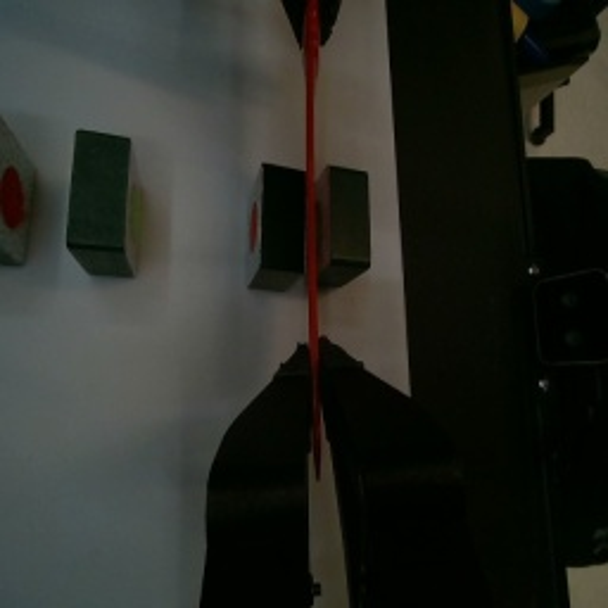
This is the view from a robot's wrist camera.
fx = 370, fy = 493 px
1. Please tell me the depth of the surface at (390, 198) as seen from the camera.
217 millimetres
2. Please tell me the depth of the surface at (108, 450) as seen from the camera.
163 millimetres
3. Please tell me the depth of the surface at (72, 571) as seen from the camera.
153 millimetres
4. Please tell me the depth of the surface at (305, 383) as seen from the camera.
108 millimetres
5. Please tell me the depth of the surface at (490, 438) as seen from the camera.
212 millimetres
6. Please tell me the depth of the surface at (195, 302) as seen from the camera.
181 millimetres
